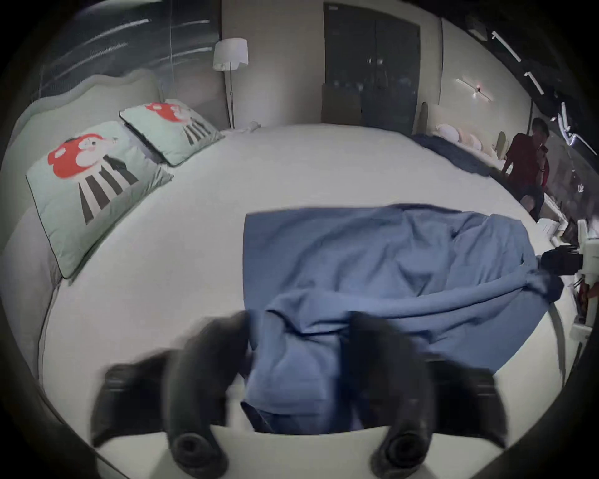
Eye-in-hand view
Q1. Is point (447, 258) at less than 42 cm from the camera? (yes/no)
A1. yes

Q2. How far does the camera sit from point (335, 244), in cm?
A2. roughly 20.5 cm

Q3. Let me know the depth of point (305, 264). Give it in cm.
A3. roughly 19.1 cm

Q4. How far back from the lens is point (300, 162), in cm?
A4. roughly 42.0 cm

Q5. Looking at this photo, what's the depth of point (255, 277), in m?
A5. roughly 0.183 m

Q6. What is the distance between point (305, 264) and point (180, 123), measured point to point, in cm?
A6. roughly 80.0 cm

